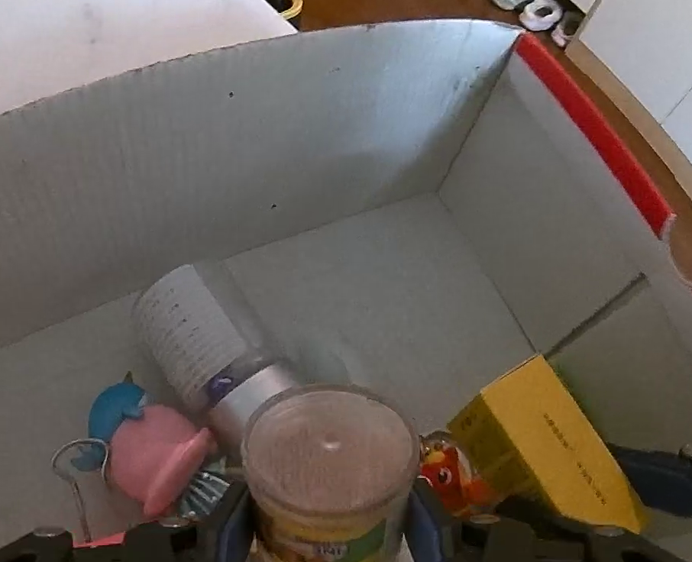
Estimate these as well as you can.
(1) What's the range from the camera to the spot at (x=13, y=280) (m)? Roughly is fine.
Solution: 0.18 m
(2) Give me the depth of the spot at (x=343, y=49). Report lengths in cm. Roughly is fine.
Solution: 18 cm
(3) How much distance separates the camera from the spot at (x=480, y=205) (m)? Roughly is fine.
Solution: 0.27 m
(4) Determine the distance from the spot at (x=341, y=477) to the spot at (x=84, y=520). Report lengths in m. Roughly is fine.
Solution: 0.11 m
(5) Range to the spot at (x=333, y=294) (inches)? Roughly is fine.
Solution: 10 in
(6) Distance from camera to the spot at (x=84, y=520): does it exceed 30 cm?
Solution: no
